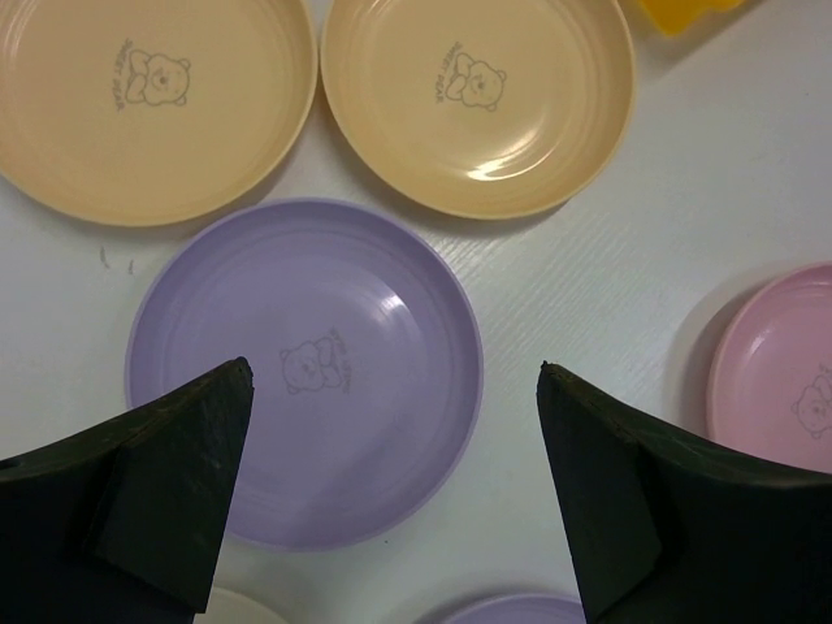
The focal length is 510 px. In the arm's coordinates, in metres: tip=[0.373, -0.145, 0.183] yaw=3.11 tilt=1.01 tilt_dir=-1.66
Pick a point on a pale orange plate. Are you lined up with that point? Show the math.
Pale orange plate: pixel (489, 107)
Where the gripper would land if lowered straight down: (387, 379)
Offset right in the picture ≈ 0.066 m
Offset up in the picture ≈ 0.176 m
Picture right, in the arm's axes = (cos(yaw), sin(yaw)) = (cos(3.11), sin(3.11)) = (-1.000, 0.032)
Picture up, in the arm's axes = (-sin(yaw), cos(yaw)) = (-0.032, -1.000)
Move = offset right * picture right + offset up * picture up = 0.066 * (-1.000, 0.032) + 0.176 * (-0.032, -1.000) = (-0.072, -0.174) m
New position = tip + move = (0.373, -0.145) + (-0.072, -0.174) = (0.301, -0.319) m
Length of the move = sqrt((-0.072)^2 + (-0.174)^2) = 0.188 m
Lined up (within 0.02 m)? 0.188 >= 0.02, so no
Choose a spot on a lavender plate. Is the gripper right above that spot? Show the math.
Lavender plate: pixel (351, 321)
Where the gripper would land if lowered straight down: (387, 379)
Offset right in the picture ≈ -0.022 m
Offset up in the picture ≈ 0.035 m
Picture right, in the arm's axes = (cos(yaw), sin(yaw)) = (cos(3.11), sin(3.11)) = (-1.000, 0.032)
Picture up, in the arm's axes = (-sin(yaw), cos(yaw)) = (-0.032, -1.000)
Move = offset right * picture right + offset up * picture up = -0.022 * (-1.000, 0.032) + 0.035 * (-0.032, -1.000) = (0.021, -0.036) m
New position = tip + move = (0.373, -0.145) + (0.021, -0.036) = (0.394, -0.181) m
Length of the move = sqrt(0.021^2 + (-0.036)^2) = 0.042 m
Lined up (within 0.02 m)? 0.042 >= 0.02, so no
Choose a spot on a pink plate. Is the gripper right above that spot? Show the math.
Pink plate: pixel (770, 389)
Where the gripper would land if lowered straight down: (387, 379)
Offset right in the picture ≈ 0.262 m
Offset up in the picture ≈ -0.009 m
Picture right, in the arm's axes = (cos(yaw), sin(yaw)) = (cos(3.11), sin(3.11)) = (-1.000, 0.032)
Picture up, in the arm's axes = (-sin(yaw), cos(yaw)) = (-0.032, -1.000)
Move = offset right * picture right + offset up * picture up = 0.262 * (-1.000, 0.032) + (-0.009) * (-0.032, -1.000) = (-0.262, 0.017) m
New position = tip + move = (0.373, -0.145) + (-0.262, 0.017) = (0.111, -0.128) m
Length of the move = sqrt((-0.262)^2 + 0.017^2) = 0.263 m
Lined up (within 0.02 m)? 0.263 >= 0.02, so no
